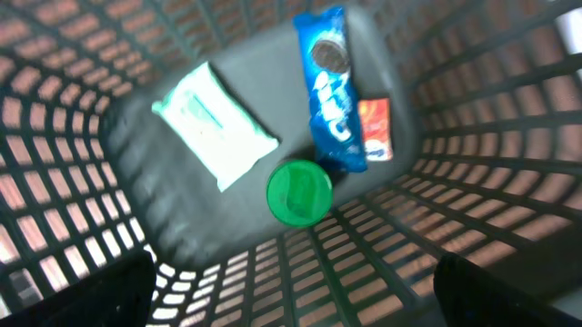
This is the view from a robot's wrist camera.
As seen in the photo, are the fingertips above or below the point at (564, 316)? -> above
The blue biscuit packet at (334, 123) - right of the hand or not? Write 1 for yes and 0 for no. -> 1
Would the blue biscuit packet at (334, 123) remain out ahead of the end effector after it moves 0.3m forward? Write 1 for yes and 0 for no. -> 0
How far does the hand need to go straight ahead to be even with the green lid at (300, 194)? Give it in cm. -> 17.4
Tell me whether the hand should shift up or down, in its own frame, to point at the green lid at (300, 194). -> down
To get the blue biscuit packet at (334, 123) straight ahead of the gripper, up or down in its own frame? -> down
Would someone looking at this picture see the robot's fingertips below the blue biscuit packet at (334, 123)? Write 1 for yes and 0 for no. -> 1
